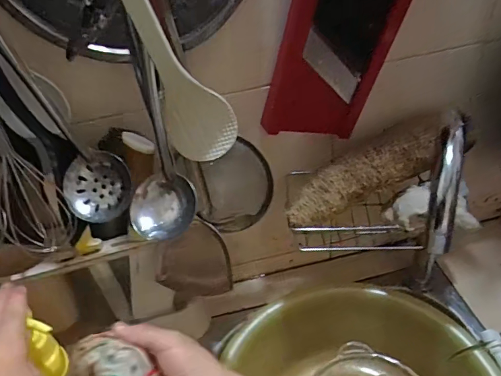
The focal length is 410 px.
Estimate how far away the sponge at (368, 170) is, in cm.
50.4
